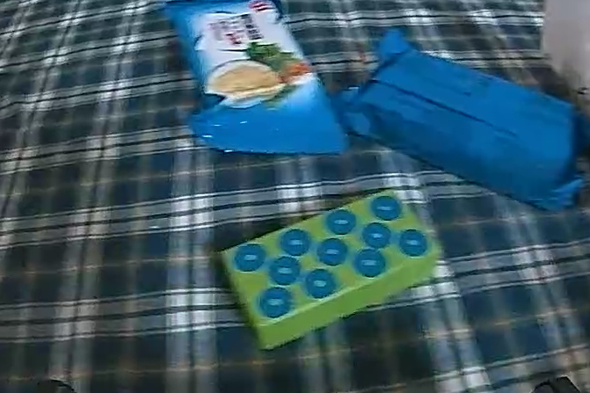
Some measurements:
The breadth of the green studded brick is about 3.2 cm.
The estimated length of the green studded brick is 6.1 cm.
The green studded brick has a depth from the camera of 15.7 cm.
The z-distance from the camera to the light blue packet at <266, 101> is 19.4 cm.
